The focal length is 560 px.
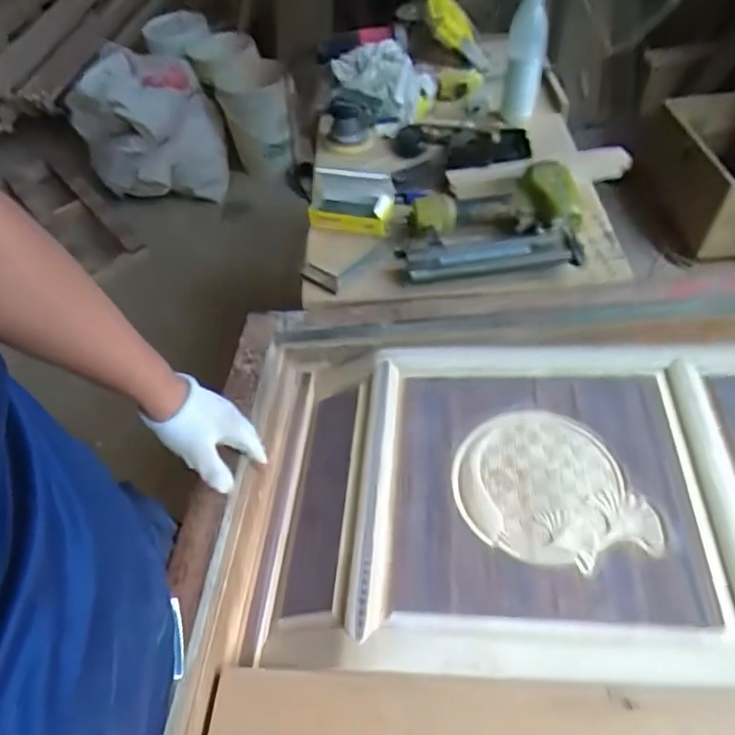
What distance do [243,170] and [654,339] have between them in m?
2.091

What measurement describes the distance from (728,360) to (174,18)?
7.311 feet

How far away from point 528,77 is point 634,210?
3.148ft

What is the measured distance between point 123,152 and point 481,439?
1890 mm

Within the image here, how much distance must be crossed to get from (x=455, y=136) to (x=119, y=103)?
1.368 meters

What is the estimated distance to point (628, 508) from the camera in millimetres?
606

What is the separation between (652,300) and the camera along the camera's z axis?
2.344 feet

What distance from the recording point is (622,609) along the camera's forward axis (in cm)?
53.7

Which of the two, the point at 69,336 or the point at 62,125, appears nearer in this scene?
the point at 69,336

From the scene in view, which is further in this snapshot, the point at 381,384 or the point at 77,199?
the point at 77,199

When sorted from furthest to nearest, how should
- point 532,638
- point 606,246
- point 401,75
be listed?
point 401,75, point 606,246, point 532,638

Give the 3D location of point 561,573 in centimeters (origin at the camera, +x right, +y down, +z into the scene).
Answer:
(20.0, 21.2, 57.0)

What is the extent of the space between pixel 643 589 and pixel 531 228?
1.674 ft

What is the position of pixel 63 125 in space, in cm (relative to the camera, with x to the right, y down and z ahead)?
(-124.3, -99.1, 234.8)

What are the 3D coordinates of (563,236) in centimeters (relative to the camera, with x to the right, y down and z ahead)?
(27.9, -18.6, 80.0)

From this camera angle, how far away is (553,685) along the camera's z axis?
500 millimetres

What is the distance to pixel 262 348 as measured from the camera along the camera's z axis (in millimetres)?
804

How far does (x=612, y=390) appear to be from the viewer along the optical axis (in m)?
0.698

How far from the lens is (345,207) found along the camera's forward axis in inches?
36.09

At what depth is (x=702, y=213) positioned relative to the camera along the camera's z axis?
1.651 m

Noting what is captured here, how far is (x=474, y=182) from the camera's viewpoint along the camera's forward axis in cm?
95.7

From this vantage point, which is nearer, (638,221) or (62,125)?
(638,221)

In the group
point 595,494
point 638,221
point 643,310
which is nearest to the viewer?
point 595,494
